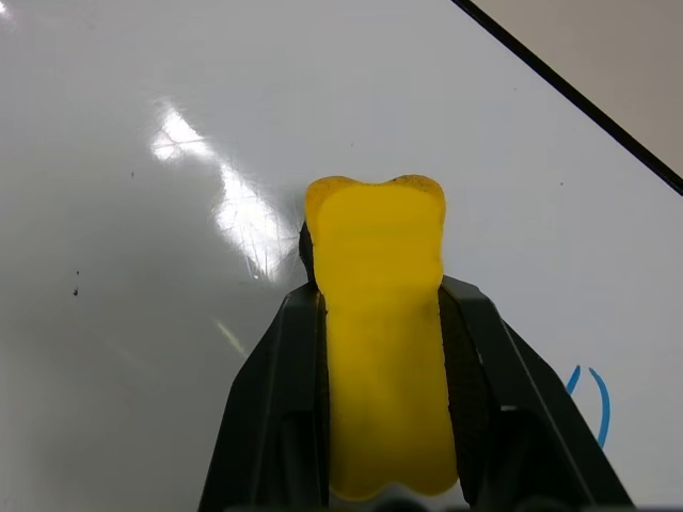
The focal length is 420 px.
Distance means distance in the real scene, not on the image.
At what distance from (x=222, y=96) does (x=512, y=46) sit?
10.1 centimetres

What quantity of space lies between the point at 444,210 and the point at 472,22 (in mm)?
84

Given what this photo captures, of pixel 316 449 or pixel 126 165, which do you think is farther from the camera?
pixel 126 165

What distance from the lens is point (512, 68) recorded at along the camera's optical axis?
0.473 feet

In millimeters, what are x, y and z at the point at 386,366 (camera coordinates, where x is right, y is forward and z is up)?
(10, 84, -22)

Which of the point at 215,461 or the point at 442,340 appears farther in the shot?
the point at 442,340

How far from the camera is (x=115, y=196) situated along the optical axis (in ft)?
0.375

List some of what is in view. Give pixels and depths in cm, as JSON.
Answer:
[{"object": "blue drawing", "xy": [592, 400], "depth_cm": 12.4}]

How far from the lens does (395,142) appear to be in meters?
0.132

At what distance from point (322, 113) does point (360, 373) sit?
0.270 ft

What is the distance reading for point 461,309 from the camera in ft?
0.255

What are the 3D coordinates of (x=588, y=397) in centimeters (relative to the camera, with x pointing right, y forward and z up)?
(7.5, 12.4, -4.2)

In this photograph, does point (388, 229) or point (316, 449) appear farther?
point (388, 229)

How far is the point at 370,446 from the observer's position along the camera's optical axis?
80 mm

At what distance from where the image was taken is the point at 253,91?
127 millimetres

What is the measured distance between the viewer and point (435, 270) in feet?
0.301

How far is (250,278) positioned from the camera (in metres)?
0.115
